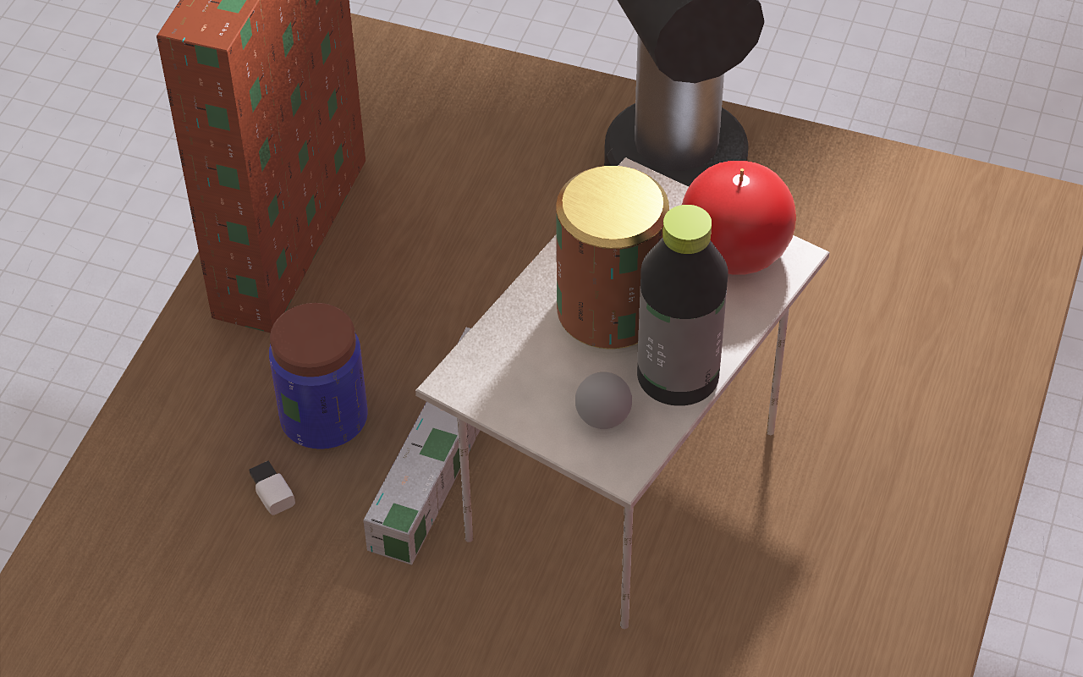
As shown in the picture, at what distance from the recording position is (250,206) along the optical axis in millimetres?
1613

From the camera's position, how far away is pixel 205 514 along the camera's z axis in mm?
1615

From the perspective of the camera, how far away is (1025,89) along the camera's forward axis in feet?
9.91

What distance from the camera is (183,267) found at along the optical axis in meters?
2.82

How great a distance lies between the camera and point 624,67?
3058 mm

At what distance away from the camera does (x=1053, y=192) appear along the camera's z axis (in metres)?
1.82

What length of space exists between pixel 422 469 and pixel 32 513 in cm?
111.5

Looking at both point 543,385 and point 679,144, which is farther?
point 679,144

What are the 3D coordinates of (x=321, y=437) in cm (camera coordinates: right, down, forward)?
(-16.7, 7.5, 163.4)

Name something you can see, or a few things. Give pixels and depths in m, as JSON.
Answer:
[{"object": "bottle", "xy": [682, 310], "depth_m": 1.356}, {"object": "box", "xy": [262, 140], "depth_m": 1.600}]

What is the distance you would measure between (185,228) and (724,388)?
1552mm

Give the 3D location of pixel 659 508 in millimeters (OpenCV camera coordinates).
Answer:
(89, 128, 1614)

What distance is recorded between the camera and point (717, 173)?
1.47 m

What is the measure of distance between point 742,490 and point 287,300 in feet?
1.33

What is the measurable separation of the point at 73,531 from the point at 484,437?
318mm

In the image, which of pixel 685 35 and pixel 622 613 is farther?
pixel 685 35

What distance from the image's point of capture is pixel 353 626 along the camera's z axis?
1.55m

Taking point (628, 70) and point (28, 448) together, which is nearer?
point (28, 448)
